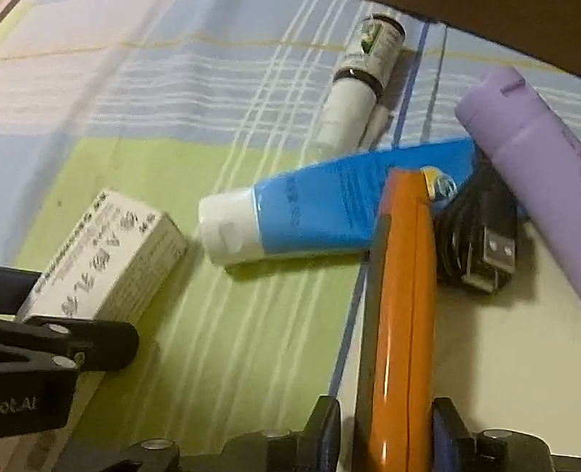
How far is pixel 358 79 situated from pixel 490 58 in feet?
0.233

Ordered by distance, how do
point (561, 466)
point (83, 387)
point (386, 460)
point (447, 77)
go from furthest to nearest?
point (447, 77) > point (83, 387) > point (386, 460) > point (561, 466)

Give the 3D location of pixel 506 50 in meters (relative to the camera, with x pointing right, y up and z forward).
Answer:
(0.104, 0.095, 0.244)

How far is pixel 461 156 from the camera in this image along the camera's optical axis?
8.12 inches

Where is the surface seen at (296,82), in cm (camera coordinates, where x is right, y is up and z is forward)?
(0.1, 7.7, 26.6)

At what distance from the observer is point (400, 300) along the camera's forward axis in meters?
0.134

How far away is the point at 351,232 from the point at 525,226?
6.6 cm

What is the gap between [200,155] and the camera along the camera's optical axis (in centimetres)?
25.4

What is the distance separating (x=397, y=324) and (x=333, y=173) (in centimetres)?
8.7

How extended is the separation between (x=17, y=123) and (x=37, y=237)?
10.9 centimetres

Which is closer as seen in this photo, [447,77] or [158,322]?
[158,322]

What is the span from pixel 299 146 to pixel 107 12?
22.4 cm

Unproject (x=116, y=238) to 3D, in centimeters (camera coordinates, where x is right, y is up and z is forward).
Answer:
(-6.9, 0.0, 20.5)

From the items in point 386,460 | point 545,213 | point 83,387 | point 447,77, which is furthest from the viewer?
point 447,77

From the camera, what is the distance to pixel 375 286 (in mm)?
145

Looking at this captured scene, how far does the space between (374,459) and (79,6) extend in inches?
15.96

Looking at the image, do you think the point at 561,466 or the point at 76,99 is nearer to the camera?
the point at 561,466

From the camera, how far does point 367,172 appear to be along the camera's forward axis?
0.206 metres

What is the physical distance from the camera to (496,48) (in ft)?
0.810

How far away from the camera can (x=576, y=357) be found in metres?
0.160

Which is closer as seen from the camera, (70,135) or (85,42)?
(70,135)

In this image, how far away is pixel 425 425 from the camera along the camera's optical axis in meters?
0.120

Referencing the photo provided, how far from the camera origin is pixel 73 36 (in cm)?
35.6
